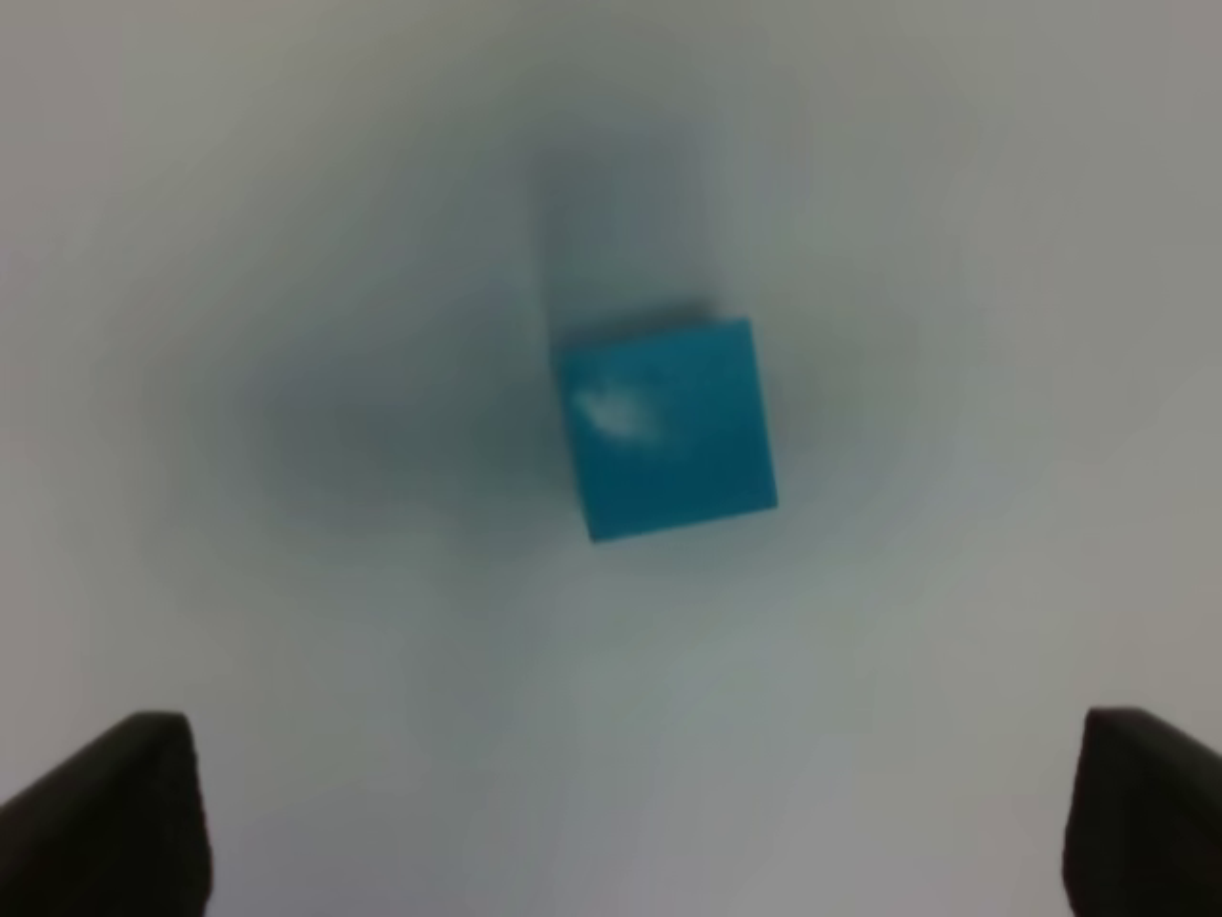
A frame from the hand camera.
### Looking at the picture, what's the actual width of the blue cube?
4.1 cm

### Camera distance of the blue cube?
23.8 cm

